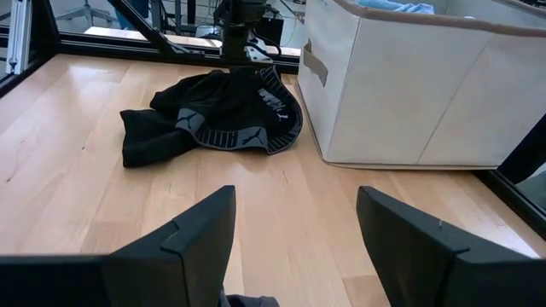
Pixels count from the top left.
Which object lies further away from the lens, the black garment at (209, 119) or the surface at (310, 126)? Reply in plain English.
Given the black garment at (209, 119) and the surface at (310, 126), the farther one from the lens is the surface at (310, 126).
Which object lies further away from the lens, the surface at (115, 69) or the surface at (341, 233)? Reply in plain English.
Given the surface at (115, 69) and the surface at (341, 233), the farther one from the lens is the surface at (115, 69).
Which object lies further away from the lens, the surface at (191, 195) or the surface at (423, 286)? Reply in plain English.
Given the surface at (191, 195) and the surface at (423, 286), the farther one from the lens is the surface at (191, 195).
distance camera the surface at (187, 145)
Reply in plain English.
In this image, the depth of the surface at (187, 145) is roughly 14.1in.
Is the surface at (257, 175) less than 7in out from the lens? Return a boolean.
false
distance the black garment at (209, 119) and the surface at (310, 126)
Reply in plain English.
The black garment at (209, 119) and the surface at (310, 126) are 6.9in apart.
